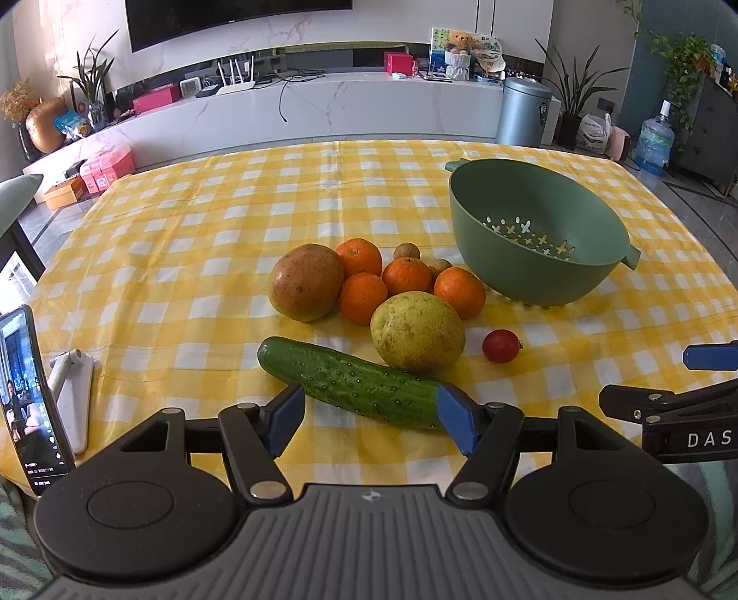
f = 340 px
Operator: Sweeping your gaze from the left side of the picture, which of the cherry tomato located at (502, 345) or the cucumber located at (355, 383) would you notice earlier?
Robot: The cucumber.
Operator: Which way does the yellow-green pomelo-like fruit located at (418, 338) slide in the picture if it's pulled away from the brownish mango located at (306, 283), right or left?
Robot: Right.
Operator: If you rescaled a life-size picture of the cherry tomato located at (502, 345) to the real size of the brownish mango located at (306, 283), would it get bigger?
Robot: Yes.
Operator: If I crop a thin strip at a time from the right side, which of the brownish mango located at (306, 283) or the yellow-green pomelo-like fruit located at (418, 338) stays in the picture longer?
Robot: The brownish mango.
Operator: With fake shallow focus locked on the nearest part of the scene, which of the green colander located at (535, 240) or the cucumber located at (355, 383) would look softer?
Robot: The green colander.
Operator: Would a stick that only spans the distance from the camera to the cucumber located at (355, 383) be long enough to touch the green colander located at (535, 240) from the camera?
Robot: No.
